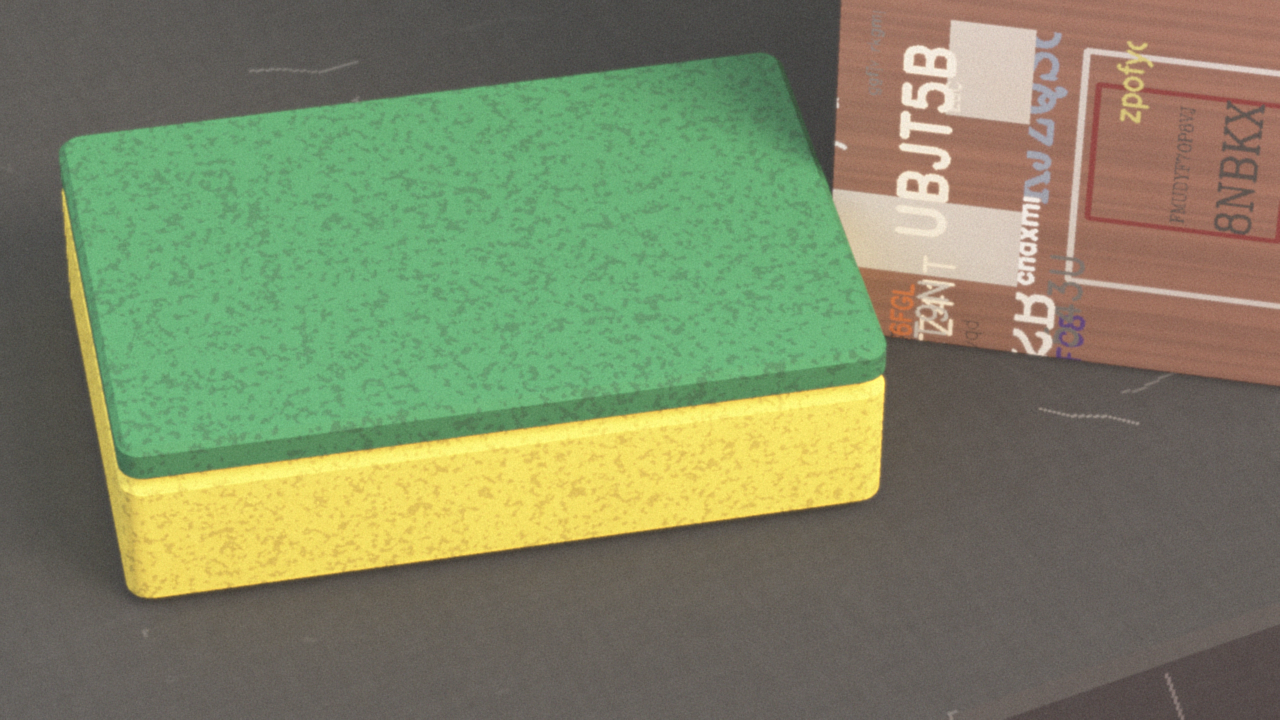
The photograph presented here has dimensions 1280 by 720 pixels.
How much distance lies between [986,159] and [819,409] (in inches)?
1.77

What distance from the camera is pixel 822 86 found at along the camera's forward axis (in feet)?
2.55

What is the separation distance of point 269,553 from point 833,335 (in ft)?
0.27

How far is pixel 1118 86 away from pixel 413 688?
0.13 meters

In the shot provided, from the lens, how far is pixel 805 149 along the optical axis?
2.364 ft

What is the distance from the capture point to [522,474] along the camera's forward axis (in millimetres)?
689

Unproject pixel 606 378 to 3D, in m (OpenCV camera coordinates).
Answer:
(-0.004, 0.002, 0.684)

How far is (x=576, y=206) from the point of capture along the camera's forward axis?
0.71 meters

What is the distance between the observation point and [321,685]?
681mm

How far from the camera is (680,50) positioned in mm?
784

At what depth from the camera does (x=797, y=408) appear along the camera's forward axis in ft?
2.27

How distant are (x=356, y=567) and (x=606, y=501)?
0.04 meters

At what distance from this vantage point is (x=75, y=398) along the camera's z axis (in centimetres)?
72.3

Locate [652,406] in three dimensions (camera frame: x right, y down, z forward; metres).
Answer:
(0.002, 0.006, 0.686)

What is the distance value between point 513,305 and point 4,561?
0.256 ft

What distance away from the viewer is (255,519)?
26.94 inches

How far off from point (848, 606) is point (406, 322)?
0.07 metres

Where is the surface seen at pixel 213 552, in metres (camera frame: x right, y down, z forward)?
(-0.057, 0.026, 0.687)
